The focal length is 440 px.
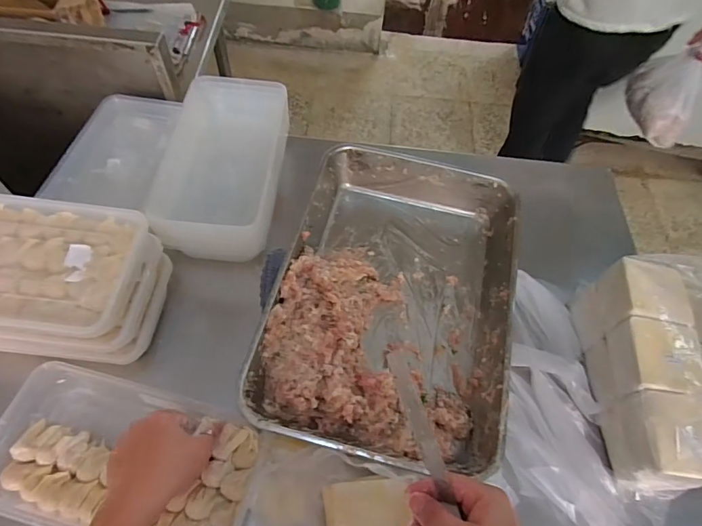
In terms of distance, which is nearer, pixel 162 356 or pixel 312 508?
pixel 312 508

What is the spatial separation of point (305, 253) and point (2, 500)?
0.49 m

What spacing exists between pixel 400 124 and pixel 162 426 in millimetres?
2124

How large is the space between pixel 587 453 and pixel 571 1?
108.1cm

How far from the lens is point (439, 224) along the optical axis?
787 millimetres

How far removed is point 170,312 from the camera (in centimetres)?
70.4

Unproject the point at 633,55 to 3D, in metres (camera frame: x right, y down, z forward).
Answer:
(0.765, -0.560, 1.177)

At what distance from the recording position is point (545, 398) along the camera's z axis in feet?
2.01

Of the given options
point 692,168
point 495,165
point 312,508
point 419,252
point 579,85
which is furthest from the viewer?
point 692,168

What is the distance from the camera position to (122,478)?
0.44 metres

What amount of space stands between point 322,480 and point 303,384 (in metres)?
0.12

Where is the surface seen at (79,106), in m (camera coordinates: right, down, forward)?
(-0.630, -0.362, 1.010)

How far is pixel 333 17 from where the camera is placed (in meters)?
2.56

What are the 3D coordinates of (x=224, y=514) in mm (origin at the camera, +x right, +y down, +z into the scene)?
(-152, 304, 525)

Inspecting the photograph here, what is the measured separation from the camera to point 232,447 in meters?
0.56

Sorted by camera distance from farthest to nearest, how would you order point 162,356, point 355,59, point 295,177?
point 355,59
point 295,177
point 162,356

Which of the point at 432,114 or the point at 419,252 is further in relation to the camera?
the point at 432,114

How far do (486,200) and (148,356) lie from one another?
619 millimetres

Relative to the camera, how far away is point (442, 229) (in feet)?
2.58

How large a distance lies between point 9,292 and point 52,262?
55mm

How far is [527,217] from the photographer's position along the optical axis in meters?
1.02

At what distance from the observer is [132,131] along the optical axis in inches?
31.61

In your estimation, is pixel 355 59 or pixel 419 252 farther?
pixel 355 59
